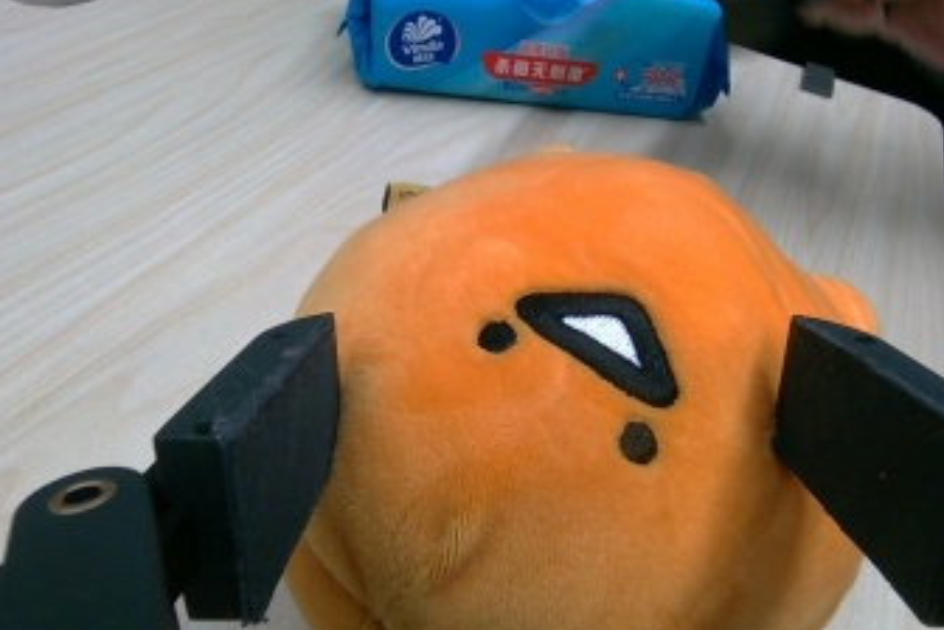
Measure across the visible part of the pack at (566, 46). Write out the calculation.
True size ≈ 19.7 cm
Opposite edges: (352, 46), (726, 46)
Size in pixels = 726 - 352 = 374 px
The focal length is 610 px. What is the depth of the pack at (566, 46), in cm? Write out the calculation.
Depth = focal length * true size / size in pixels = 610 * 19.7 / 374 = 32.1 cm
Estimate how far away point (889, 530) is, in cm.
7.3
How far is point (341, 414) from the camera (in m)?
0.09
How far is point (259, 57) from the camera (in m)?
0.34
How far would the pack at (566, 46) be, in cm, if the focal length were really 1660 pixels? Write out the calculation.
Depth = focal length * true size / size in pixels = 1660 * 19.7 / 374 = 87.4 cm
